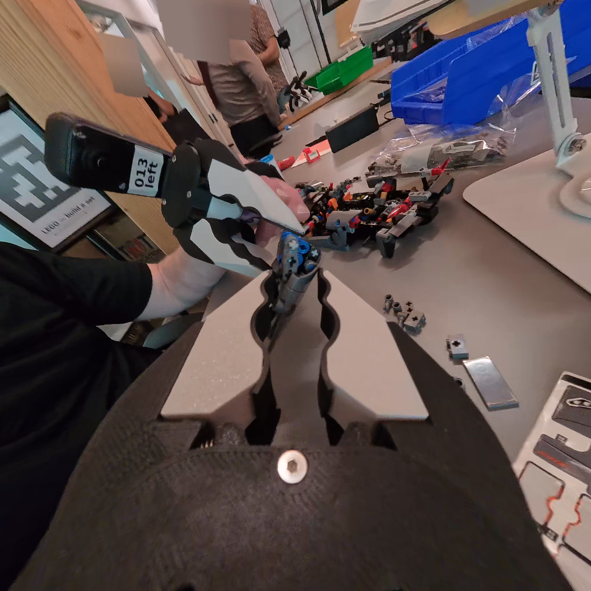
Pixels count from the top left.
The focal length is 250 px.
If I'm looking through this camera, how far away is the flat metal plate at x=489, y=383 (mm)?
about 156 mm

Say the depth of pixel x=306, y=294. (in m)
about 0.308 m

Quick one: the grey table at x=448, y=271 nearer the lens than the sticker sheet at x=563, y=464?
nope

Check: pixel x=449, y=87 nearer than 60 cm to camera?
yep

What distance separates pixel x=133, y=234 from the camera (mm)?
about 2750 mm

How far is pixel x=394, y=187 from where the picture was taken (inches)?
about 13.5 in

